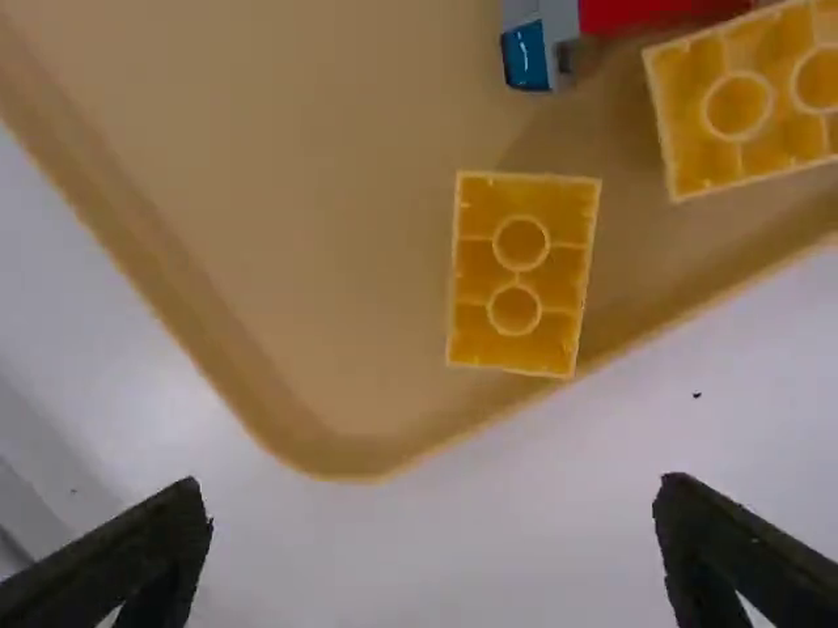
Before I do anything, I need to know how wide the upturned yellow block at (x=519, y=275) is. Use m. I'd say 0.033 metres.
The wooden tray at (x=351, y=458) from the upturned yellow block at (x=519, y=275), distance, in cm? 8.8 centimetres or so.
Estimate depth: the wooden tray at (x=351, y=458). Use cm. Somewhere near 17.1 centimetres.
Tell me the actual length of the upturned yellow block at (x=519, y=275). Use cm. I make the upturned yellow block at (x=519, y=275) about 4.8 centimetres.
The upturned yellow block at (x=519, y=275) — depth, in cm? The depth is 12.6 centimetres.
